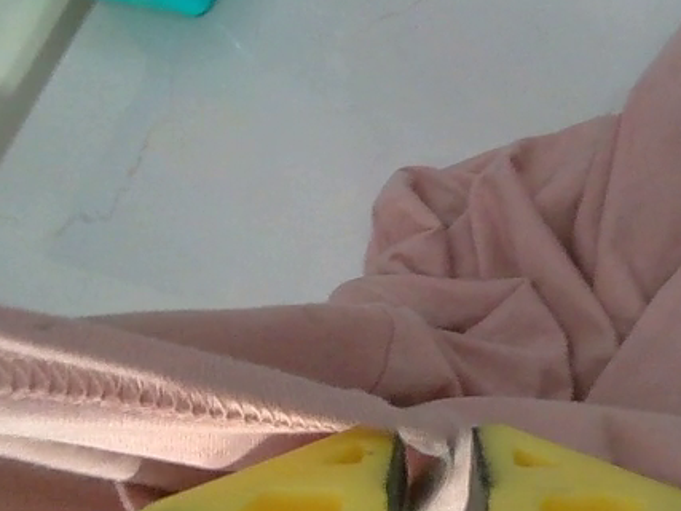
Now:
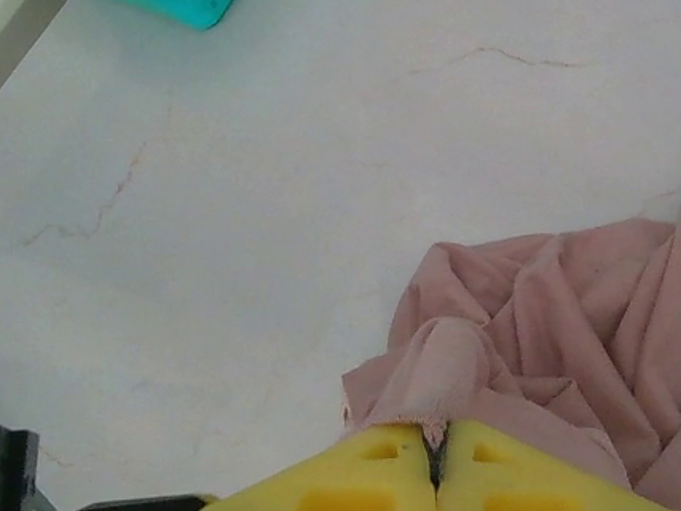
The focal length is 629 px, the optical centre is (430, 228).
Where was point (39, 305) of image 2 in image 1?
[67, 288]
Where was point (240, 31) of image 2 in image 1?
[229, 11]
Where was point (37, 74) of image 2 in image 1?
[65, 84]
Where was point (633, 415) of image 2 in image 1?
[591, 304]
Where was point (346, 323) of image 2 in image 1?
[328, 264]
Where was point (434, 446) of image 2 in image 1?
on the gripper
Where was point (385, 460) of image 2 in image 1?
on the gripper
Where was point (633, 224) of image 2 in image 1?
[600, 122]
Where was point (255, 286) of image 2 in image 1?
[247, 242]
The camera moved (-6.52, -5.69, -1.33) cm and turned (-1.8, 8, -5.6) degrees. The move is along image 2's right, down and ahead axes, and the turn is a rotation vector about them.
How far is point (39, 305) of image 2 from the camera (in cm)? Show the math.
Same point in image 1: (67, 288)
Lens distortion: small
With the camera's turn undone = (67, 288) rotated by (1.8, -8, 5.6) degrees = (-64, 229)
Shift in x = -64 - 39 = -103 px
Pixels from centre = -64 - 430 = -494 px
Depth = (focal length * move right - pixels from centre * move ahead) / shift = (629 * (-6.52) - (-494) * (-1.33)) / (-103) = (-4101.08 - 657.02) / (-103) = -4758.1 / (-103) = 46.2 cm
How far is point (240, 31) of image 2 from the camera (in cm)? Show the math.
Same point in image 1: (229, 11)
Lens distortion: small
With the camera's turn undone = (229, 11) rotated by (1.8, -8, 5.6) degrees = (149, -48)
Shift in x = 149 - 240 = -91 px
Pixels from centre = 149 - 430 = -281 px
Depth = (focal length * move right - pixels from centre * move ahead) / shift = (629 * (-6.52) - (-281) * (-1.33)) / (-91) = (-4101.08 - 373.73) / (-91) = -4474.81 / (-91) = 49.2 cm
